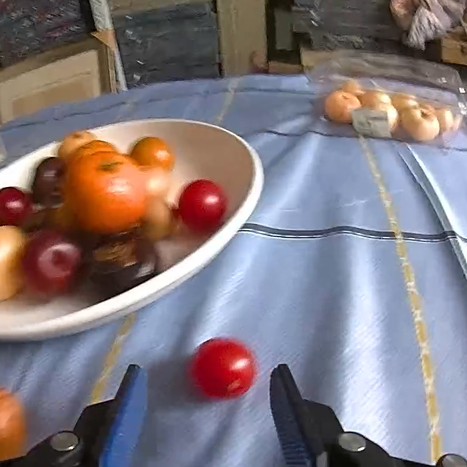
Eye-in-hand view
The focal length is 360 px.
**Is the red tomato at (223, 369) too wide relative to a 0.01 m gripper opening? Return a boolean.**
true

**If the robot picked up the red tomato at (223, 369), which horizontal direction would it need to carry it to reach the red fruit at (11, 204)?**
left

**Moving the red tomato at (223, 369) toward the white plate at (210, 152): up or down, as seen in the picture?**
up

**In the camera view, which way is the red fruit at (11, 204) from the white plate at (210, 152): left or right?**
left

